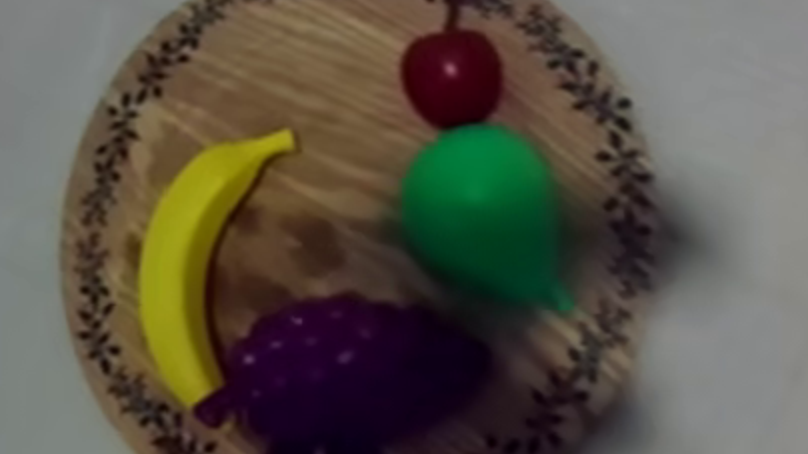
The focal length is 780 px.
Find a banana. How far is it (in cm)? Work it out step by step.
Location: (203, 197)
Edges: (162, 377), (235, 142)
Apparent size = √((235 - 162)² + (377 - 142)²) = 246 px
True size ≈ 11.9 cm
Distance = focal length × true size / apparent size = 780 × 11.9 / 246 = 37.7 cm
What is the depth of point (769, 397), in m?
0.323
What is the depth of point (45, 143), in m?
0.431
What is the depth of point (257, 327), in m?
0.344
